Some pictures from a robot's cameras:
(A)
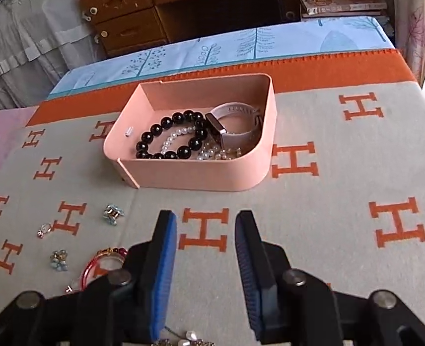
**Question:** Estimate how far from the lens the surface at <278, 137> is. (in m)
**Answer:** 0.320 meters

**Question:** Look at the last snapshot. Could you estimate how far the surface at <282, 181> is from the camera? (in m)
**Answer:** 0.285 meters

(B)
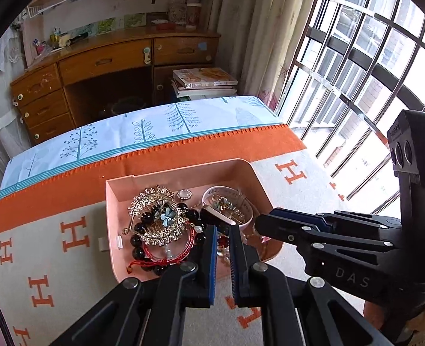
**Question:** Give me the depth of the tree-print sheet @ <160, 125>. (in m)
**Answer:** 0.327 meters

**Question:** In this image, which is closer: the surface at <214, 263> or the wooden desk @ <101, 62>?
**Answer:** The surface at <214, 263>

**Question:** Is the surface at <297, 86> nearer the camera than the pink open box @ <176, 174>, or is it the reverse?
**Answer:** The pink open box @ <176, 174>

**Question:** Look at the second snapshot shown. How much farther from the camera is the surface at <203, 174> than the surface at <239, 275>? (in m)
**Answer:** 0.161 meters

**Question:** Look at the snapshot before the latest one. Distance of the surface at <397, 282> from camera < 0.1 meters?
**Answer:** No

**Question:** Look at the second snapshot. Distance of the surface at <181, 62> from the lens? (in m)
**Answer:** 0.826 meters

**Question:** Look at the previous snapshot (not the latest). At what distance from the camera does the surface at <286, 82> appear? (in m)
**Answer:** 0.375 meters

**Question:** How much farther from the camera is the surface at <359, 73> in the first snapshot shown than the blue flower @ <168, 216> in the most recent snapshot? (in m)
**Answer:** 0.151 meters

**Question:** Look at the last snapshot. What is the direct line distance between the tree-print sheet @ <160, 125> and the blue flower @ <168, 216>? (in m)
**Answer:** 0.195 meters

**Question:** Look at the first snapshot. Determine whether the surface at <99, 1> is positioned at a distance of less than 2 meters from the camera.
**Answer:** Yes

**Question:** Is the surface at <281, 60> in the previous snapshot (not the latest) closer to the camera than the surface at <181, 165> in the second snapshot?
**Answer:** No

